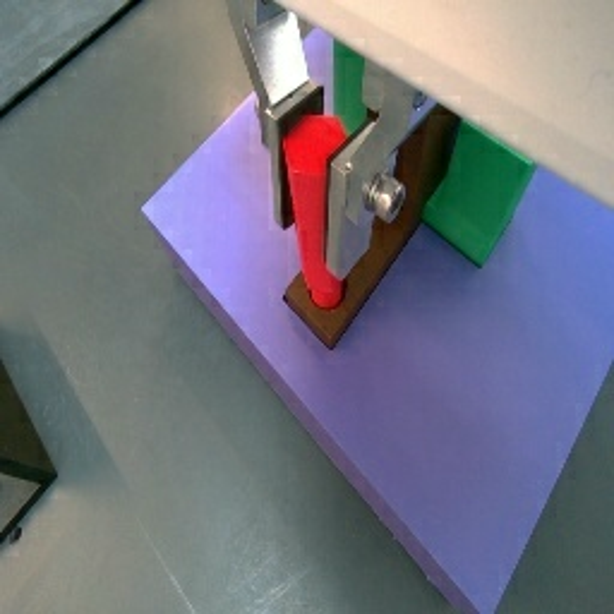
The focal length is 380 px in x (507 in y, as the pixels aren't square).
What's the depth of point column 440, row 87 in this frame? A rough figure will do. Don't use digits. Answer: Seven centimetres
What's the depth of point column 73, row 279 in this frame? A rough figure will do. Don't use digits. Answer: Twenty-eight centimetres
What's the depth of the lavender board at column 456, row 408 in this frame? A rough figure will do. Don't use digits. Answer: Seventeen centimetres
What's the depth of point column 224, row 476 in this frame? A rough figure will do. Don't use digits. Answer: Twenty-two centimetres
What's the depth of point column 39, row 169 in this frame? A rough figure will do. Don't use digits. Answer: Thirty-two centimetres
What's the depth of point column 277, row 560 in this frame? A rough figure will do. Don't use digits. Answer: Twenty centimetres
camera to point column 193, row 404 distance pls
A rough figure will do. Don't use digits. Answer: Twenty-four centimetres
